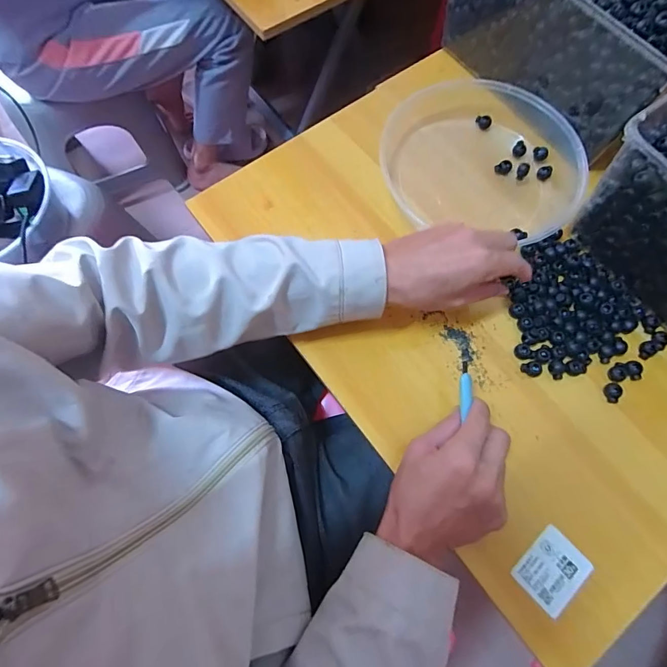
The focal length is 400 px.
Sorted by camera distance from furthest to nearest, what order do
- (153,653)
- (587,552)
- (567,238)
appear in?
(567,238) → (587,552) → (153,653)

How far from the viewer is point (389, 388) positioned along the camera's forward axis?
1.352 ft

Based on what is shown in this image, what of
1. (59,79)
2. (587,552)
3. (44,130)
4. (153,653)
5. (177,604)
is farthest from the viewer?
(44,130)

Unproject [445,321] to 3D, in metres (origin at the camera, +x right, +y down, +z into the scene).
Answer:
(0.120, -0.013, 0.431)

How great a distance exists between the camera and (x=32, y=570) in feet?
0.619

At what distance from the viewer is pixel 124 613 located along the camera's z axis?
0.803ft

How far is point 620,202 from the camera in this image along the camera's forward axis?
1.265 feet

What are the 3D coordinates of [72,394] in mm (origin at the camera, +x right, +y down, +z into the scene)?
(-176, 41, 271)

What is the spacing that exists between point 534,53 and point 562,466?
17.92 inches

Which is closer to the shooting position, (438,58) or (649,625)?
(438,58)

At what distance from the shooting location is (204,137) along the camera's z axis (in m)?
0.956

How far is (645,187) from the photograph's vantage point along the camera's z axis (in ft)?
1.166

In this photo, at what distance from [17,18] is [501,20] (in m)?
0.728

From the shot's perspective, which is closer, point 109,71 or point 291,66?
point 109,71

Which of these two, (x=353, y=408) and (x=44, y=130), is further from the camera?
(x=44, y=130)

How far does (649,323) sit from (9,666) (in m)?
0.554

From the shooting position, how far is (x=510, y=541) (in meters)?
0.366

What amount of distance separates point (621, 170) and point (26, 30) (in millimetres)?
873

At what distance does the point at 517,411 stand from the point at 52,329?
1.326 feet

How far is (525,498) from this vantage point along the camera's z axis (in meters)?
0.376

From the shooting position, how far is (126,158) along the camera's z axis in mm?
1193

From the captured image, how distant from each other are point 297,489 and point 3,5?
83.6 centimetres

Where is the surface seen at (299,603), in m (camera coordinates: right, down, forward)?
(-0.030, 0.233, 0.348)
